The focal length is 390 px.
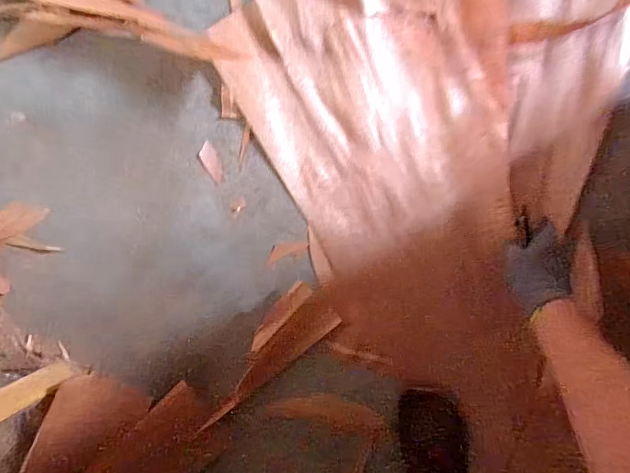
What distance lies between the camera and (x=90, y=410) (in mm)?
631

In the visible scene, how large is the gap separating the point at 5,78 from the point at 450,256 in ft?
2.365

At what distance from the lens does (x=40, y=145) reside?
620 mm

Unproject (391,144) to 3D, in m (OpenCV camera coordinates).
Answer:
(0.108, -0.131, 0.558)

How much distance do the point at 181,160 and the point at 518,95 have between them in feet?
1.605

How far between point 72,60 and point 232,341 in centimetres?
48.2

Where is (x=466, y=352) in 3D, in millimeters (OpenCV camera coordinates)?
(214, 164, 555)

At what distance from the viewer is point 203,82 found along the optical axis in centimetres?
56.6

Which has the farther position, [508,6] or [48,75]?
[48,75]

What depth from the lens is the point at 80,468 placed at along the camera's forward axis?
2.025 ft

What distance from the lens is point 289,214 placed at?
59.3 cm

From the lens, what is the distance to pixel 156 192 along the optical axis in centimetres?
60.8

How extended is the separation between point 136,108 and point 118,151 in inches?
2.82

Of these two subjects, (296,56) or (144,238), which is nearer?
(296,56)

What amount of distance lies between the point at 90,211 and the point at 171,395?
0.332 metres

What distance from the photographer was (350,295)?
0.597 meters

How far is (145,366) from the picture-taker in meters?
0.655

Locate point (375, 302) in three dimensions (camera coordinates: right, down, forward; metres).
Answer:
(0.092, 0.100, 0.593)

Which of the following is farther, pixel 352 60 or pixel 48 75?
pixel 48 75

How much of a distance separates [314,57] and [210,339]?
457 millimetres

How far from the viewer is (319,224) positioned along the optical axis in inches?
23.14
